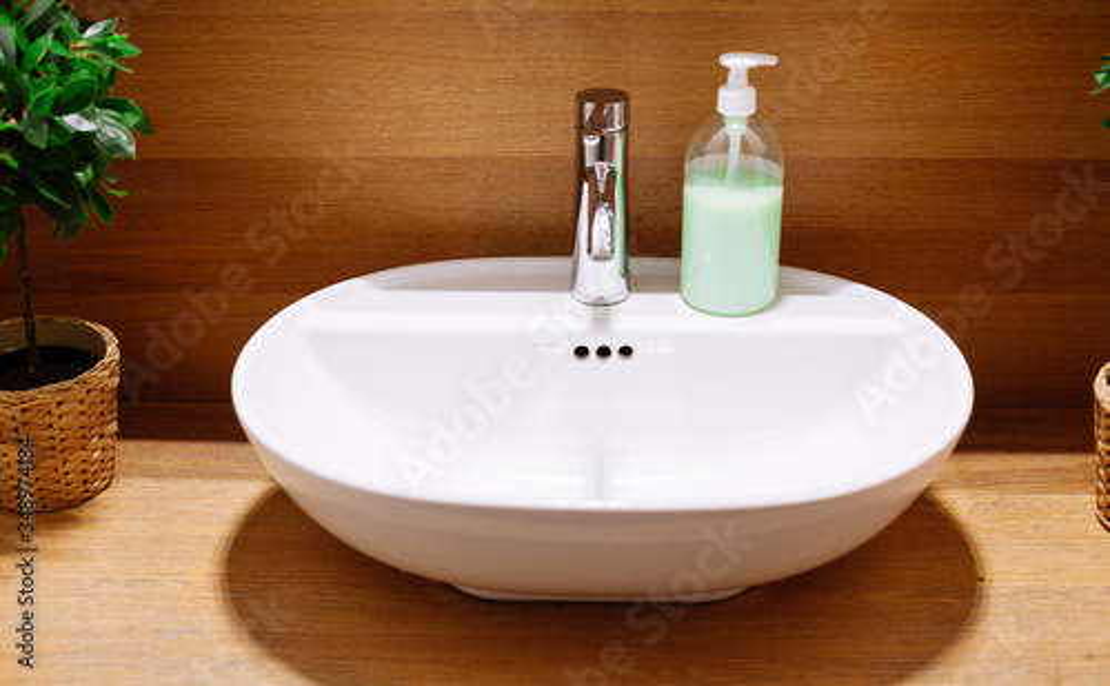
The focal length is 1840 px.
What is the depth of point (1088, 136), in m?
1.41
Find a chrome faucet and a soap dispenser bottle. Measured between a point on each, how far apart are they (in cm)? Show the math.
Chrome faucet: at (602, 198), depth ≈ 135.7 cm
Soap dispenser bottle: at (733, 203), depth ≈ 133.1 cm
Gap in the image plane ≈ 9.4 cm
Depth gap = 135.7 - 133.1 = 2.6 cm
Straight-line distance = sqrt(gap in the image plane^2 + depth gap^2) = sqrt(9.4^2 + 2.6^2) = 9.8 cm
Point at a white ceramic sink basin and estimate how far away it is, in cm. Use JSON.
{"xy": [600, 438], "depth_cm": 136.4}
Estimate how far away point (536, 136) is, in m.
1.42
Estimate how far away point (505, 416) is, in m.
1.37
